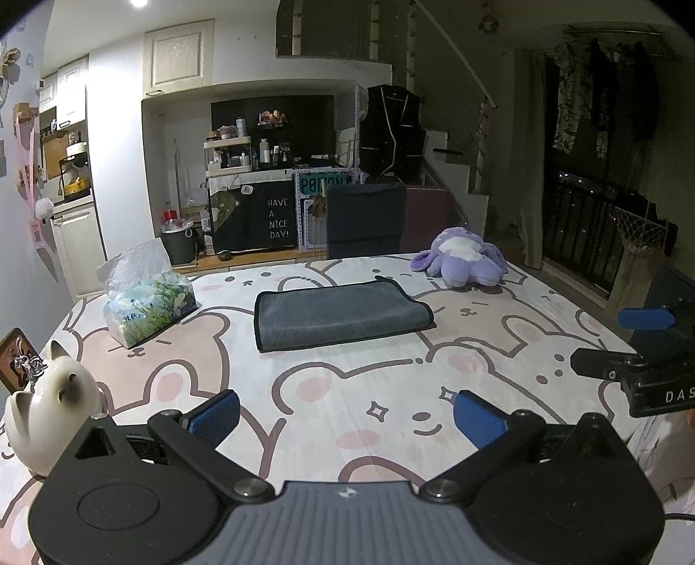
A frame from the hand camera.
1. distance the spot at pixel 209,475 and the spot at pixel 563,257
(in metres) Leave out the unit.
3.42
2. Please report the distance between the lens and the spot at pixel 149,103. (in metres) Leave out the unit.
1.55
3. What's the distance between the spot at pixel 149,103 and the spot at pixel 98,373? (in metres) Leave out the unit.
2.13
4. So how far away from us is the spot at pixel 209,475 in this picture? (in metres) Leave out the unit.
0.06
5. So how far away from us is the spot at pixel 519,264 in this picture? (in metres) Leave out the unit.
2.86
